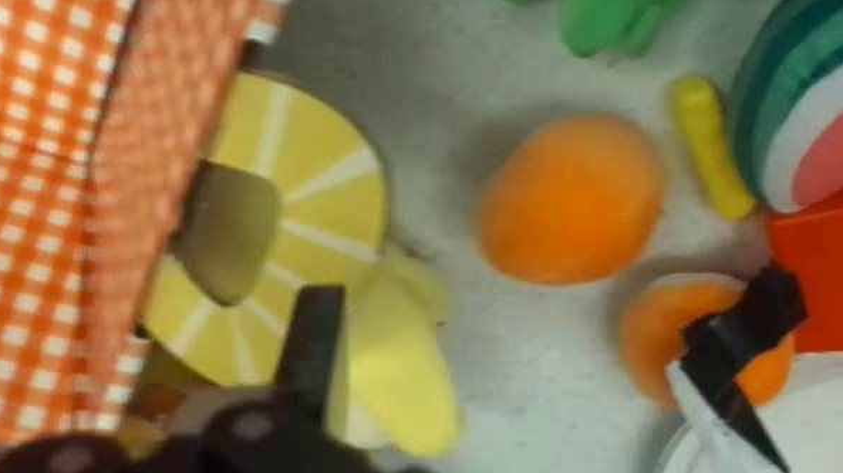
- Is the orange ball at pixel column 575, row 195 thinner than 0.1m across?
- Yep
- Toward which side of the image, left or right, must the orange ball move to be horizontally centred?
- Left
